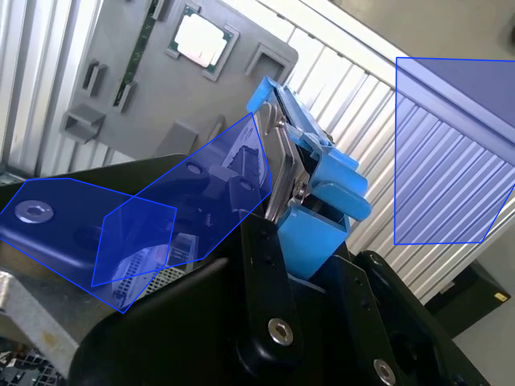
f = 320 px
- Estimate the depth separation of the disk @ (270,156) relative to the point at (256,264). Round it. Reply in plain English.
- The disk @ (270,156) is farther by 6 centimeters.
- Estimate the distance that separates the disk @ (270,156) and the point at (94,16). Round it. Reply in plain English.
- It's about 34 centimeters.
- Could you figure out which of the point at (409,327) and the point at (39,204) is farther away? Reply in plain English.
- Looks like the point at (409,327).
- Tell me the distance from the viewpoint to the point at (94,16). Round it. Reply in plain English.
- About 36 centimeters from the camera.
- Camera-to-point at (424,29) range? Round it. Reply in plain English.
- Roughly 37 centimeters from the viewpoint.
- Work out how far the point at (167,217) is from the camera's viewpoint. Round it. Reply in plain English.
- It's about 11 centimeters away.
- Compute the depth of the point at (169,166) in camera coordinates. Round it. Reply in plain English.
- Approximately 10 centimeters.
